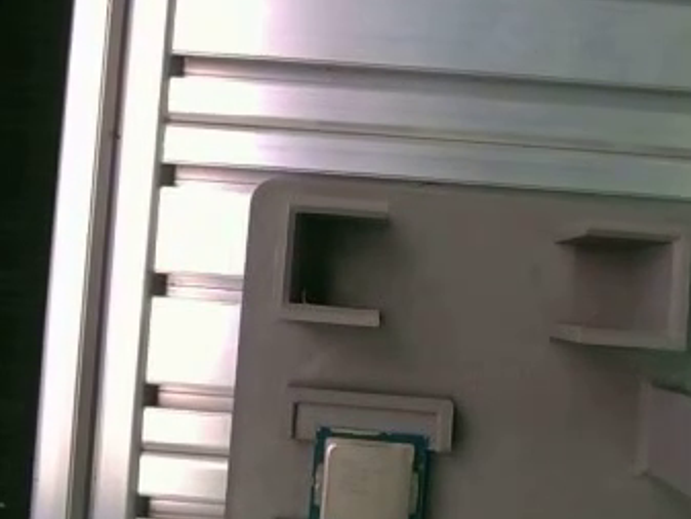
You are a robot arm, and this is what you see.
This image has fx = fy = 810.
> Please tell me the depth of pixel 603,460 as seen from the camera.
0.282 m
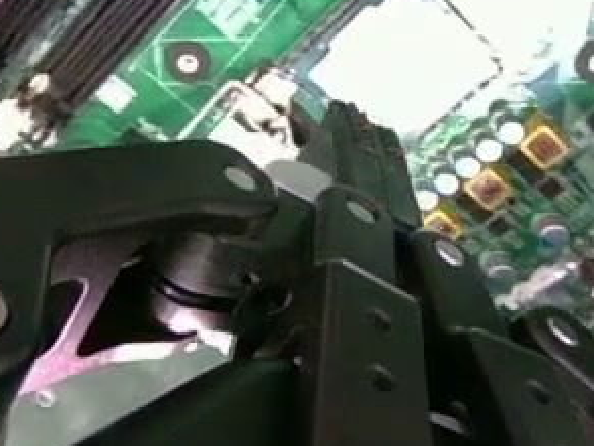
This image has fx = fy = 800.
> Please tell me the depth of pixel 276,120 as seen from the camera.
0.213 m
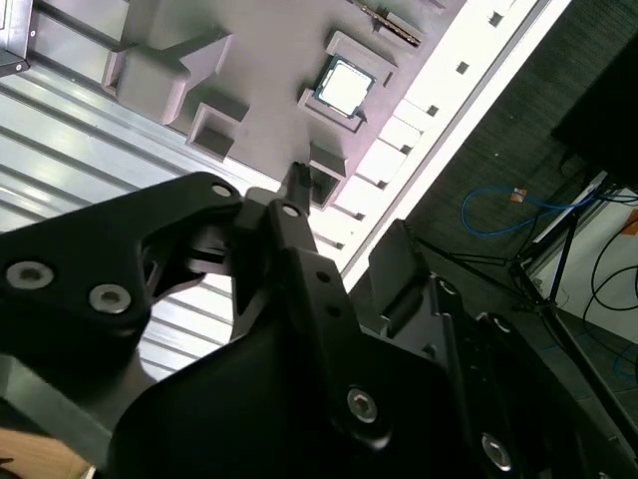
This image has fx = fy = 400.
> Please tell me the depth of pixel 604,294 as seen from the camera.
1.375 m
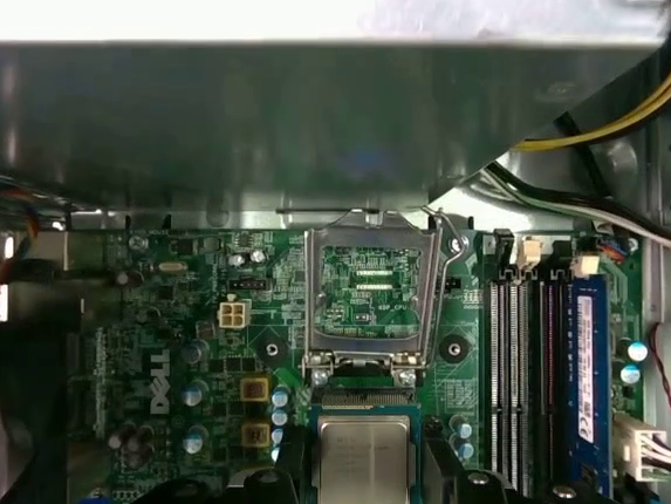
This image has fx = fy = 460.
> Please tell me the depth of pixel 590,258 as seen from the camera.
0.170 m
